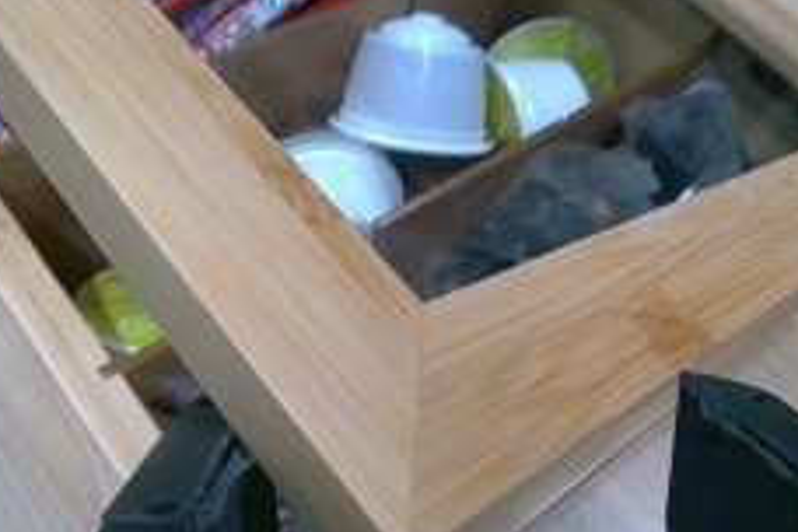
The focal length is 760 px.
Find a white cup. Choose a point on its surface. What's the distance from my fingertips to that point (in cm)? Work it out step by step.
Where the fingertips would meet: at (468, 433), depth ≈ 11.2 cm
White cup: at (411, 110), depth ≈ 22.0 cm
Ahead = object depth - fingertip depth = 22.0 - 11.2 = 10.8 cm
Right of the fingertips ≈ -0.8 cm
Down from the fingertips ≈ -8.6 cm
Total distance = √(ahead² + right² + down²) = √(10.8² + (-0.8)² + (-8.6)²) = 13.8 cm
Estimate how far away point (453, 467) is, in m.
0.085
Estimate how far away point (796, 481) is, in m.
0.073
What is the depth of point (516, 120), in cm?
22.6
